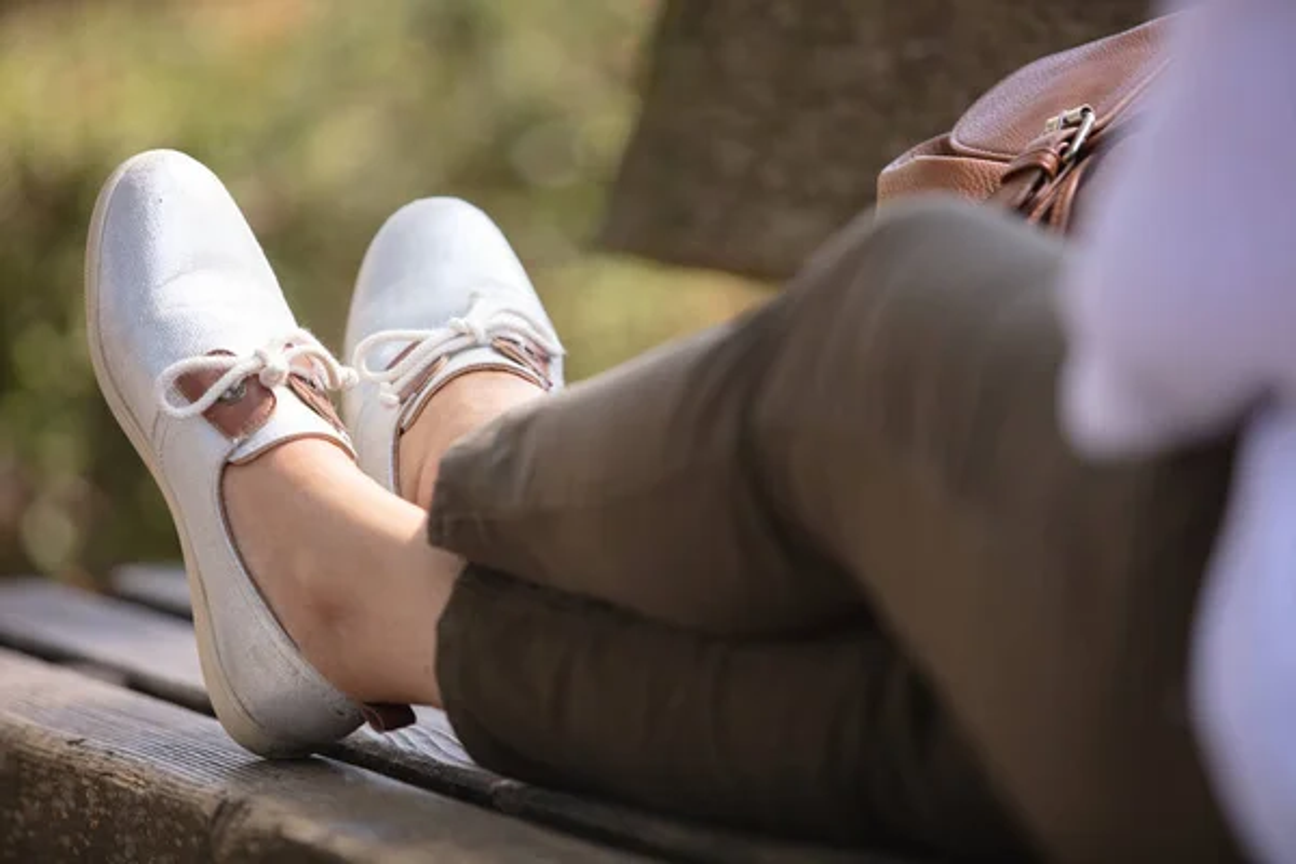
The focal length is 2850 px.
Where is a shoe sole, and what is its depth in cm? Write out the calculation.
Location: (193, 575)
Opposite edges: (106, 182), (253, 752)
Span in pixels = sqrt((253 - 106)^2 + (752 - 182)^2) = 589 px
True span ≈ 24.4 cm
Distance = focal length * true span / span in pixels = 2850 * 24.4 / 589 = 118.1 cm
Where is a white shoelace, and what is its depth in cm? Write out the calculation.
Location: (448, 344)
Opposite edges: (357, 370), (534, 318)
Span in pixels = sqrt((534 - 357)^2 + (370 - 318)^2) = 184 px
True span ≈ 8.6 cm
Distance = focal length * true span / span in pixels = 2850 * 8.6 / 184 = 133.2 cm
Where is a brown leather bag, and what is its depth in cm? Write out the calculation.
Location: (1037, 130)
Opposite edges: (880, 204), (1165, 52)
Span in pixels = sqrt((1165 - 880)^2 + (204 - 52)^2) = 323 px
True span ≈ 14.4 cm
Distance = focal length * true span / span in pixels = 2850 * 14.4 / 323 = 127.1 cm
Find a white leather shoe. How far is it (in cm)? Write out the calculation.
Location: (212, 415)
Opposite edges: (152, 152), (286, 752)
Span in pixels = sqrt((286 - 152)^2 + (752 - 152)^2) = 615 px
True span ≈ 26.6 cm
Distance = focal length * true span / span in pixels = 2850 * 26.6 / 615 = 123.3 cm
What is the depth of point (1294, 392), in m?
0.854
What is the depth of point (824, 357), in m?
0.948
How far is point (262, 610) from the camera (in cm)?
117.2
